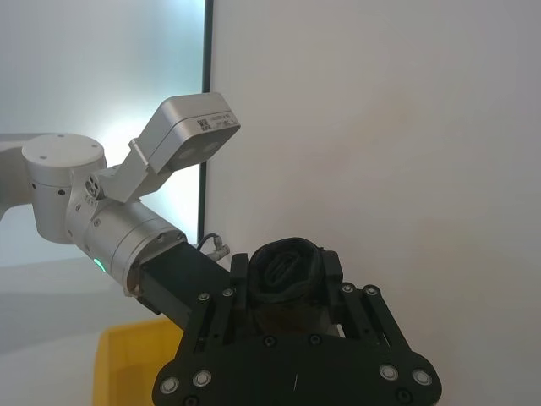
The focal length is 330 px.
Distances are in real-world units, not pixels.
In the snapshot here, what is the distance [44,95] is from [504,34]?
2.682 ft

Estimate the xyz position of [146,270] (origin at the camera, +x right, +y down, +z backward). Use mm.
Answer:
(-86, 46, -228)

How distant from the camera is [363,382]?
99 millimetres

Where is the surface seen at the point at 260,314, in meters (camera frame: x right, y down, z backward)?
(-0.005, 0.051, -0.151)

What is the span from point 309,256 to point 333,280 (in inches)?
0.64

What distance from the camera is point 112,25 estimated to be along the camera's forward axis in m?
0.704

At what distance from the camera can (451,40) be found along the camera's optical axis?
280 millimetres

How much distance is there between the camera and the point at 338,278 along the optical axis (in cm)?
15.8

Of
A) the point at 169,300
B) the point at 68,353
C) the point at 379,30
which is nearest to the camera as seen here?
the point at 169,300

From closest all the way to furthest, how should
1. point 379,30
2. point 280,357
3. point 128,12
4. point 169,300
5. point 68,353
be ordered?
point 280,357, point 169,300, point 379,30, point 68,353, point 128,12

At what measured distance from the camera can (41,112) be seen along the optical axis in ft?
2.361

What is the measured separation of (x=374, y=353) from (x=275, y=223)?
18.48 inches

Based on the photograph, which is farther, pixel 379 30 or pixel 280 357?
pixel 379 30

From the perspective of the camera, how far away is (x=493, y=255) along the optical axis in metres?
0.261

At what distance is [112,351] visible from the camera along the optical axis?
16.45 inches

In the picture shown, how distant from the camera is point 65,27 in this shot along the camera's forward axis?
67.8cm

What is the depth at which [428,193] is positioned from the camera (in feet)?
1.014

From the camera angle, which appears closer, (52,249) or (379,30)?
(379,30)

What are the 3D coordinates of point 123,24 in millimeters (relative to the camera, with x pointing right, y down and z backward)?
(-320, -386, -710)

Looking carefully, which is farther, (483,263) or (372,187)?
(372,187)

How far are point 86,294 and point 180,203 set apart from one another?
1.212ft

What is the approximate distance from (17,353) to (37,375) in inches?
2.57

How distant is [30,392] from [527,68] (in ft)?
2.168
